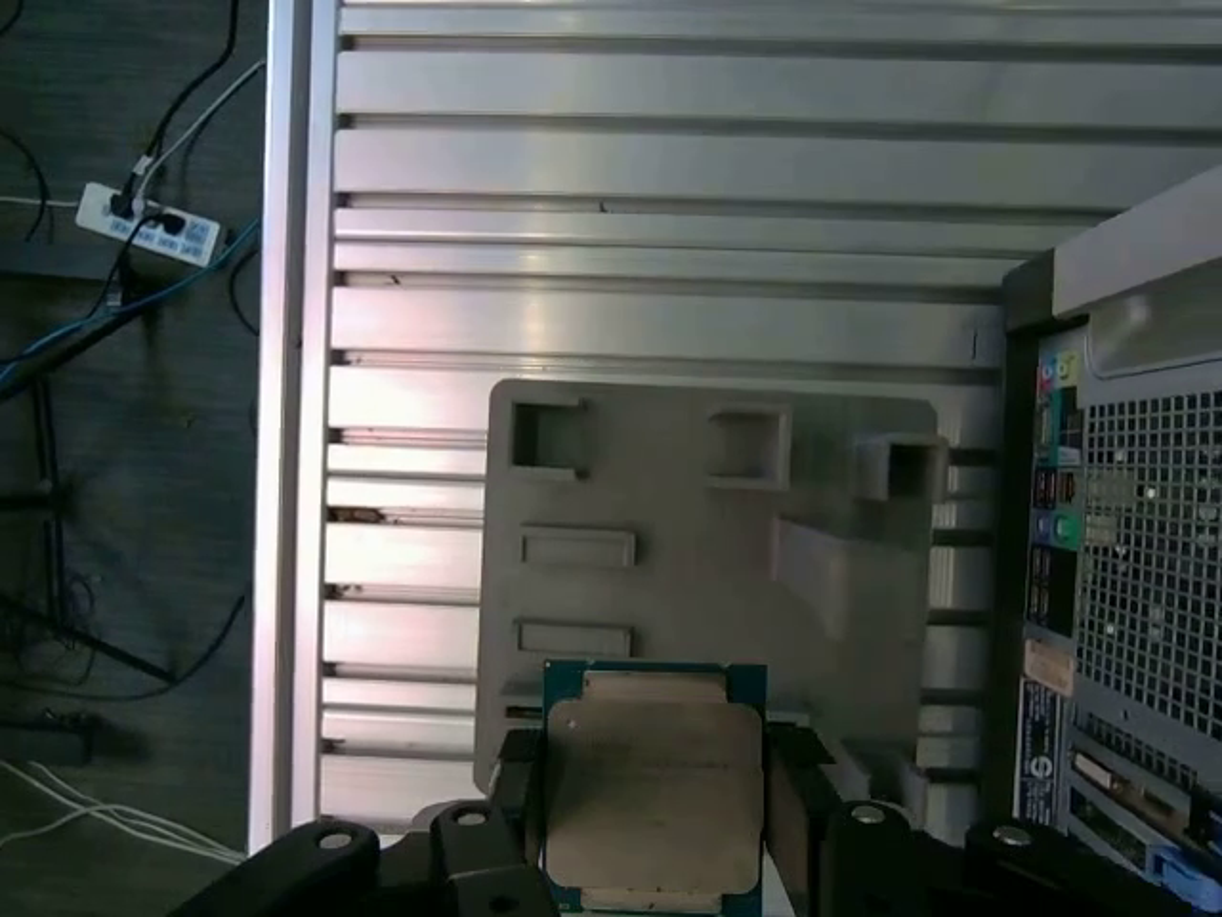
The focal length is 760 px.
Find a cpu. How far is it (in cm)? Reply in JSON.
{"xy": [653, 784], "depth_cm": 14.9}
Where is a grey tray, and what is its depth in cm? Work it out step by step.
Pixel: (669, 497)
Opposite edges: (482, 582), (926, 602)
Span in the image = sqrt((926 - 482)^2 + (602 - 582)^2) = 444 px
Physical span ≈ 21.8 cm
Distance = focal length * physical span / span in the image = 760 * 21.8 / 444 = 37.3 cm
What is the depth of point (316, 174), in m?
0.380
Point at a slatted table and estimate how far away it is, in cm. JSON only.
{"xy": [669, 191], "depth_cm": 37.4}
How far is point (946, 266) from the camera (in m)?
0.369
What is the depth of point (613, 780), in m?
0.150
